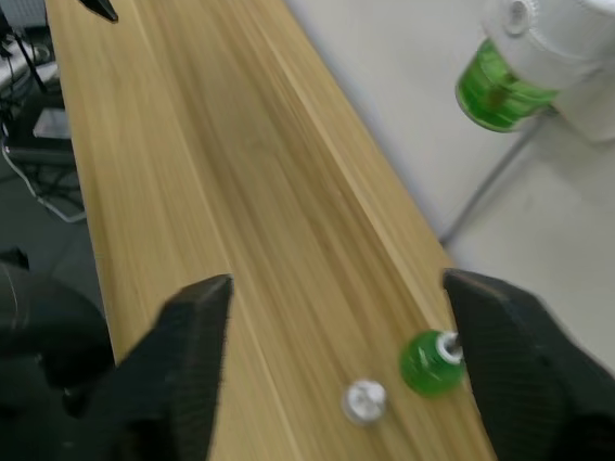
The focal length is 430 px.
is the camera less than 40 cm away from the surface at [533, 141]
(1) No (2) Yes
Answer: (2)
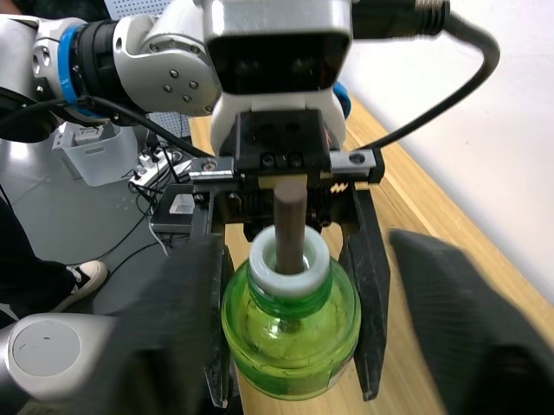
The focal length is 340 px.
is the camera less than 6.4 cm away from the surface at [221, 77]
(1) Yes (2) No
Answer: (2)
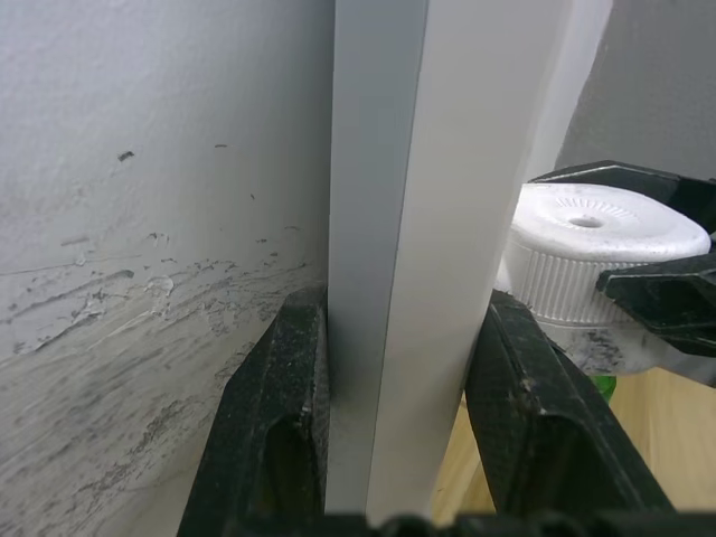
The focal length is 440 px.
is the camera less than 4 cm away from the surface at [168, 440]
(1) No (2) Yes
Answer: (1)
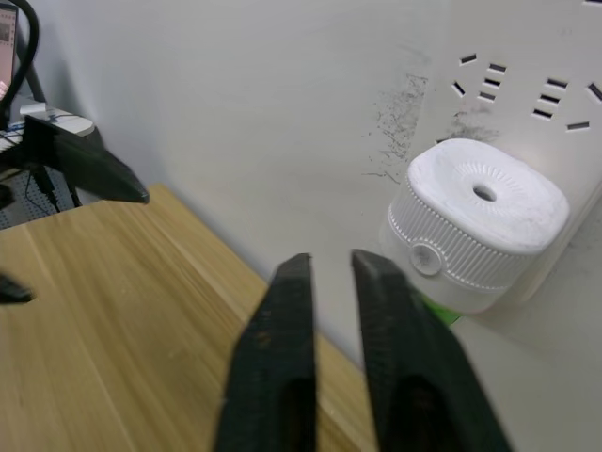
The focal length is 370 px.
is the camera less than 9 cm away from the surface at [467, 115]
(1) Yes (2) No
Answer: (2)
